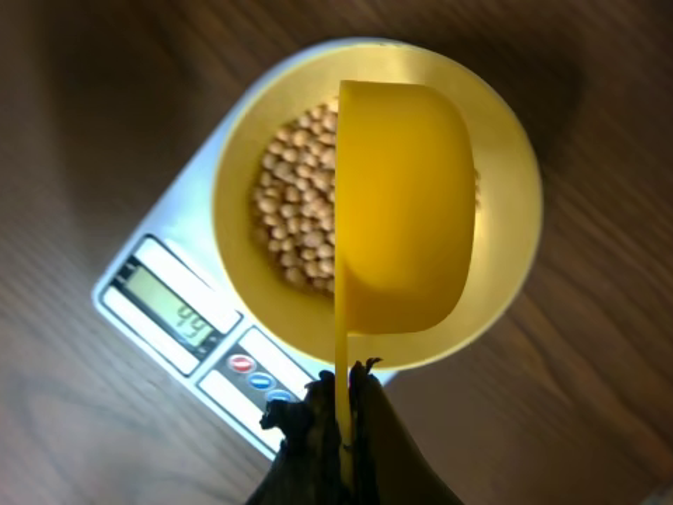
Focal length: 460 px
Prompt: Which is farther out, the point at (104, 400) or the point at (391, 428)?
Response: point at (104, 400)

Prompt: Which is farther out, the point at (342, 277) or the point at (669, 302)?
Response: point at (669, 302)

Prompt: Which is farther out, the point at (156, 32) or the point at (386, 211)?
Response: point at (156, 32)

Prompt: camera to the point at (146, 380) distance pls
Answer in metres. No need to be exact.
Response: 0.28

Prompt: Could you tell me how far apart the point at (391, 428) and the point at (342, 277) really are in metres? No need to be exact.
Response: 0.03

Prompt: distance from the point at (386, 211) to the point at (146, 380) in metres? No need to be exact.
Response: 0.24

